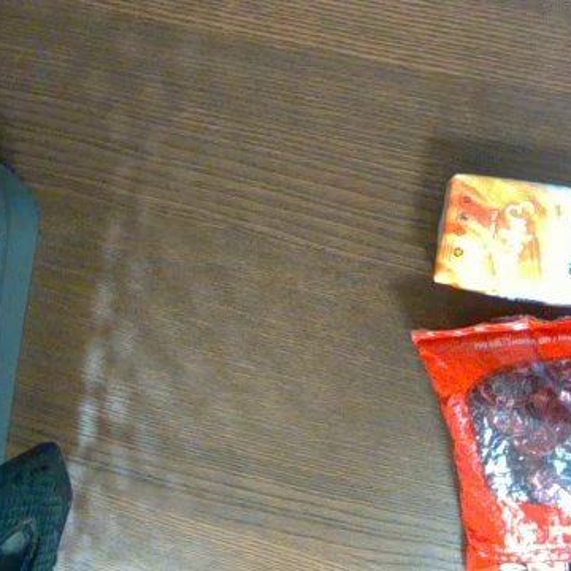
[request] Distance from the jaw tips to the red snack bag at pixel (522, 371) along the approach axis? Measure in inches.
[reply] 5 inches.
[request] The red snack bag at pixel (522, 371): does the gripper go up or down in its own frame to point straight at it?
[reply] Down.
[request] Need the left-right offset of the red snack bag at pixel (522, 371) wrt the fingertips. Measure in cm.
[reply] 9 centimeters to the right.
